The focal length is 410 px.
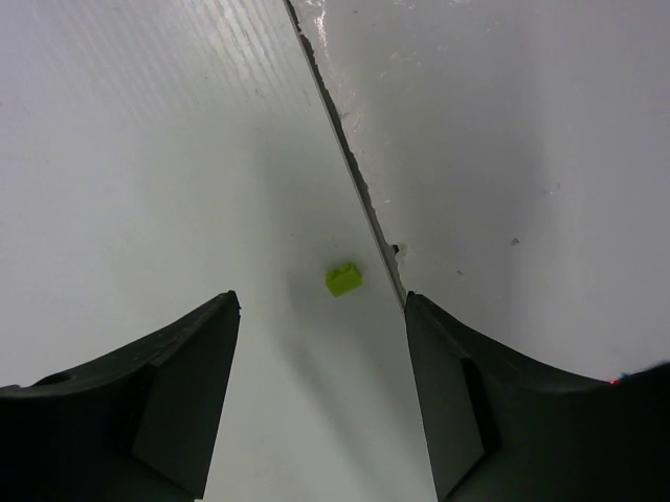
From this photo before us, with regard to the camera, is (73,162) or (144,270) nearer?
(73,162)

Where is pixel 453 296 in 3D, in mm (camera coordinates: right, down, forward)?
(57, 22, 203)

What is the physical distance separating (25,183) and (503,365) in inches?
8.15

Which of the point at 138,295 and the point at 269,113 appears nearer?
the point at 269,113

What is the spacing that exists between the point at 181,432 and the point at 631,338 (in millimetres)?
226

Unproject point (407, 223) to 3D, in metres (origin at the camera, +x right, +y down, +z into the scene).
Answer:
(0.031, -0.013, 0.187)

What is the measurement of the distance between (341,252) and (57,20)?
147 mm

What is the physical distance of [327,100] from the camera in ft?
0.56

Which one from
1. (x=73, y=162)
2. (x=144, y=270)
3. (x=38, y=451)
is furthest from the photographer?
(x=144, y=270)

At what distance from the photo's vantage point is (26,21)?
0.15 m

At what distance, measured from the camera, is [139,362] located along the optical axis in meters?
0.09

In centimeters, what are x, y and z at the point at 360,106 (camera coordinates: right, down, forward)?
(0.9, -5.8, 16.4)

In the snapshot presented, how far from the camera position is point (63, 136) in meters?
0.17

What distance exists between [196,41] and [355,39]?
6.2 centimetres

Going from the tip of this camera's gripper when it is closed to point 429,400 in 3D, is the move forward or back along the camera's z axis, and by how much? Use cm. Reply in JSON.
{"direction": "back", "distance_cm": 3.4}

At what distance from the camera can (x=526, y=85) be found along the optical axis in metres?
0.16

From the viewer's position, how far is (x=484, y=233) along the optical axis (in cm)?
18.9

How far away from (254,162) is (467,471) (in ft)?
0.47

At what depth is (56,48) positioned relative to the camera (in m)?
0.16

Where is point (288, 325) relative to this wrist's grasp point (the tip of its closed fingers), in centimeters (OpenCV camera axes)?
(-2.0, 2.1, 6.7)

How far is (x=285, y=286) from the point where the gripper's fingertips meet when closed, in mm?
60

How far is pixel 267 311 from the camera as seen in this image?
0.695ft

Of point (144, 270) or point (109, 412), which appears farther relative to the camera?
point (144, 270)

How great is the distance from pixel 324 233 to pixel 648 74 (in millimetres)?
147

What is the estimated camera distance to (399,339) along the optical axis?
221mm

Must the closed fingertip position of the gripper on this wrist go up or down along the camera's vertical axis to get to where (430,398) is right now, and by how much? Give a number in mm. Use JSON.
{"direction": "down", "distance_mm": 22}

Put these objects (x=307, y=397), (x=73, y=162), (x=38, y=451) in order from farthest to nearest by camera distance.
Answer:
1. (x=307, y=397)
2. (x=73, y=162)
3. (x=38, y=451)
